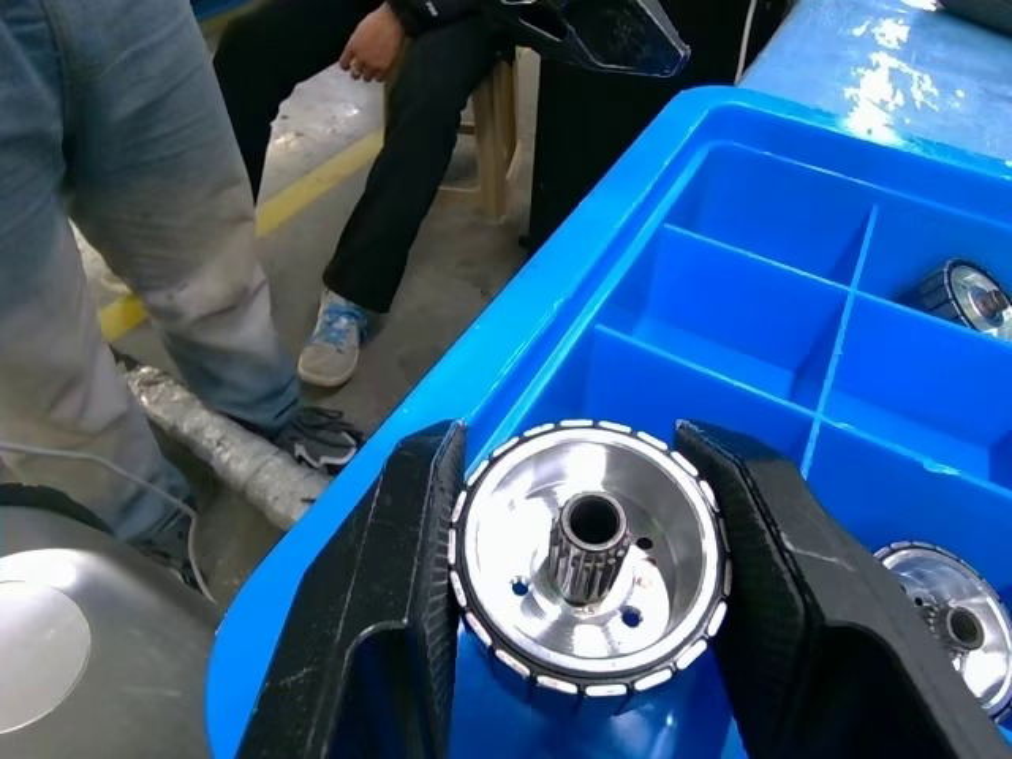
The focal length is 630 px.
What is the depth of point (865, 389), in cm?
17.8
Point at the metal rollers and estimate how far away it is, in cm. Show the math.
Pixel: (589, 577)
Opposite edges: (519, 438), (663, 681)
Apparent span = sqrt((663 - 519)**2 + (681 - 438)**2) = 282 px
Real span ~ 3.5 cm
Distance from the camera = focal length * real span / apparent span = 630 * 3.5 / 282 = 7.8 cm
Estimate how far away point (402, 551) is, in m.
0.068
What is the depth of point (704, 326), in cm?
19.3
